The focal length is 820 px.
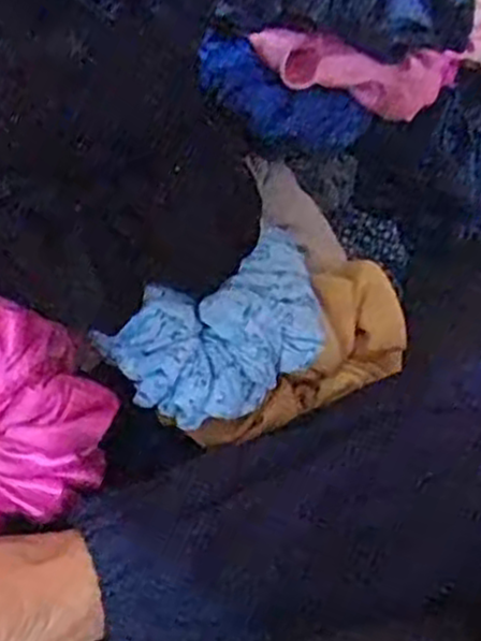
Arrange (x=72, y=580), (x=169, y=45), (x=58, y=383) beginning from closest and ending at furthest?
(x=72, y=580) → (x=58, y=383) → (x=169, y=45)

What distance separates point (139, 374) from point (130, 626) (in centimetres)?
10.5

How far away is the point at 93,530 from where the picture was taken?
0.342 metres

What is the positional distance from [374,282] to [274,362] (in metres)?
0.078

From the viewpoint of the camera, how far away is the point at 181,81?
365 mm

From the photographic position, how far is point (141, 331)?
34.0cm

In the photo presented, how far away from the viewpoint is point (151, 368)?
0.332 metres

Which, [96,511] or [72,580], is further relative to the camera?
[96,511]

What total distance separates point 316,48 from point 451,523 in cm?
22.0

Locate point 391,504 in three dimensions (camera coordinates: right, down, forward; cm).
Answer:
(6.9, 8.4, 37.3)

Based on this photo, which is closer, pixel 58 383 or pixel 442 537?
pixel 58 383

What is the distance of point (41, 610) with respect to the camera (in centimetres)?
27.6

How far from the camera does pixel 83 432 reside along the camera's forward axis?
327 mm

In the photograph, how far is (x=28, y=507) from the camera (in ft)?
1.082

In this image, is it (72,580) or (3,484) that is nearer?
(72,580)

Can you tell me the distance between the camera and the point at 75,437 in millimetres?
325

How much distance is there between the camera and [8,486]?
323 mm

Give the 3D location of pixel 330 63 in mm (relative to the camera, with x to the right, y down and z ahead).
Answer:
(38, -111, 377)

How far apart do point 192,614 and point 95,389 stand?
0.104m

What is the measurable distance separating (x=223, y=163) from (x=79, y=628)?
21.3cm

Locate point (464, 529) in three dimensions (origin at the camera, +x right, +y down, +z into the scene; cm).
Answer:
(10.2, 9.6, 37.4)

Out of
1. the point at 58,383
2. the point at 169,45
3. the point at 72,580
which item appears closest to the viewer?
the point at 72,580

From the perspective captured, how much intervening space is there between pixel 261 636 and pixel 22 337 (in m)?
0.160
